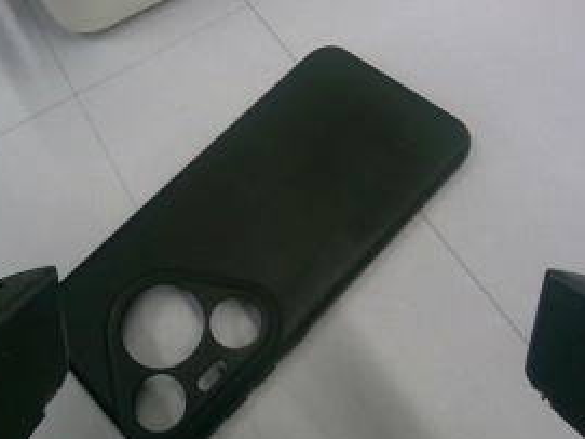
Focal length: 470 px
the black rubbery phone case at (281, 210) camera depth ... 0.170 metres.
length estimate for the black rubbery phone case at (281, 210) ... 0.161 metres.
